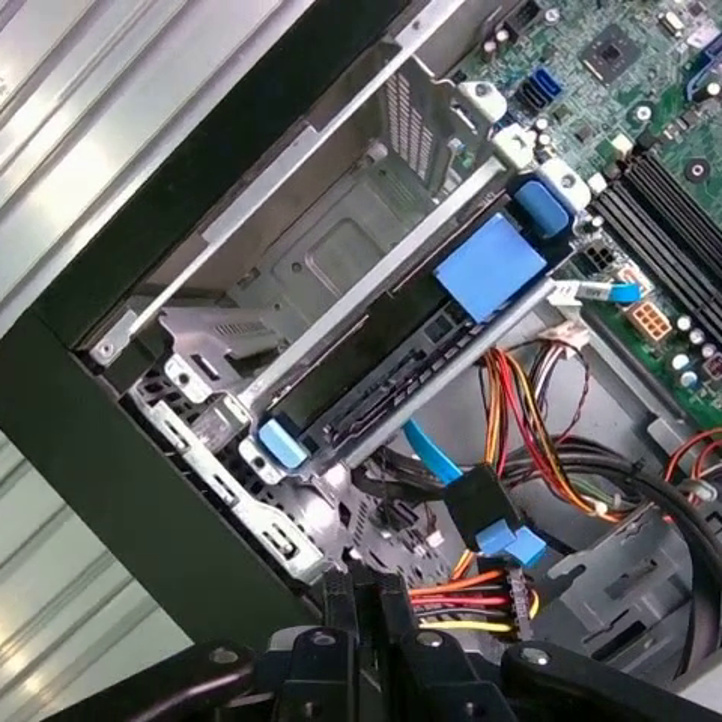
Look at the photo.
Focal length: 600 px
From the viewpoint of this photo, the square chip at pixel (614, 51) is 29.1 centimetres away.
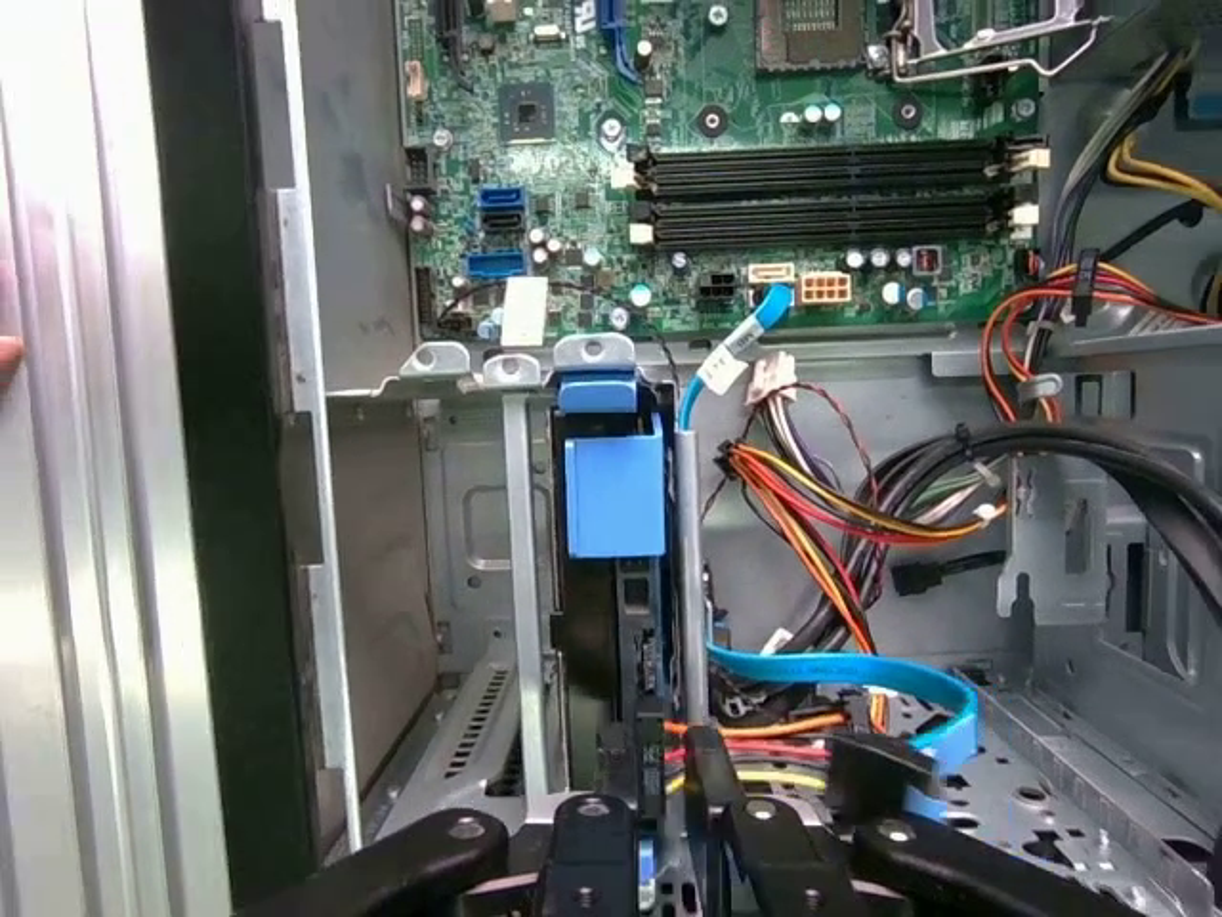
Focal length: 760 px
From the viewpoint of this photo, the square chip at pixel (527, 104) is 29.1 centimetres away.
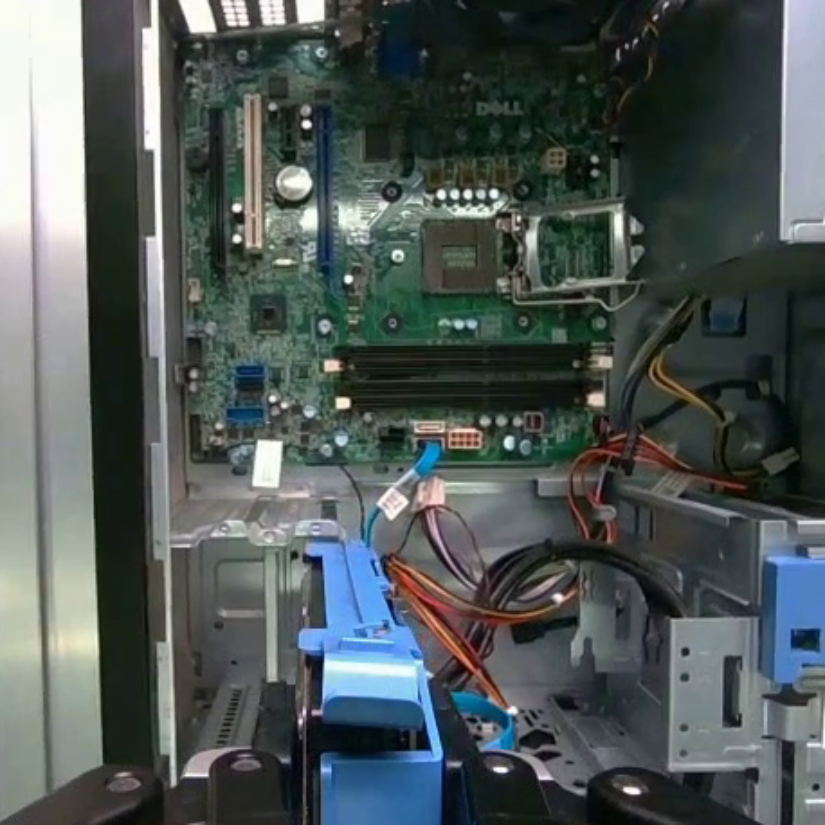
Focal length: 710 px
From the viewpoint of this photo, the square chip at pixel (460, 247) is 40.4 centimetres away.
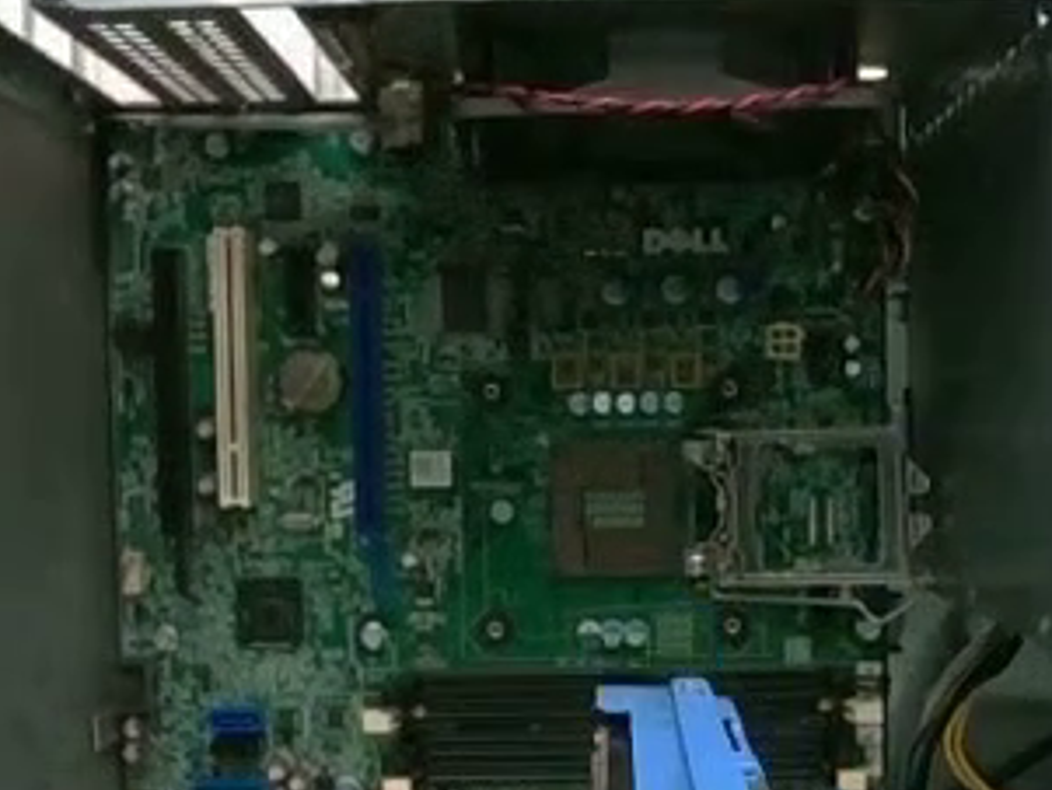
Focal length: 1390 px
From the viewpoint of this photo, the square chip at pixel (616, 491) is 43.3 centimetres away.
